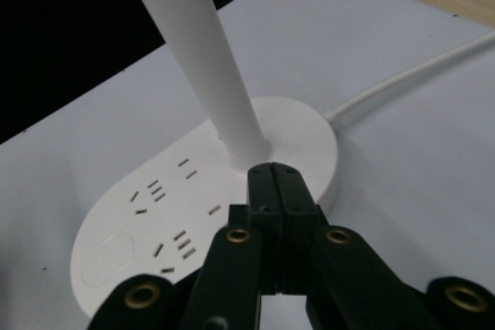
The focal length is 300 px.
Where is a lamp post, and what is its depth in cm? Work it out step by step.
Pixel: (206, 76)
Endpoints: (193, 86), (235, 63)
Span in the image = √((235 - 193)² + (86 - 63)²) = 48 px
Real span ≈ 2.0 cm
Depth = focal length · real span / span in the image = 300 · 2.0 / 48 = 12.5 cm
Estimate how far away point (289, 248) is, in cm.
7.6
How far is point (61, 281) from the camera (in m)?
0.213
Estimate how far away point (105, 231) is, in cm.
18.6
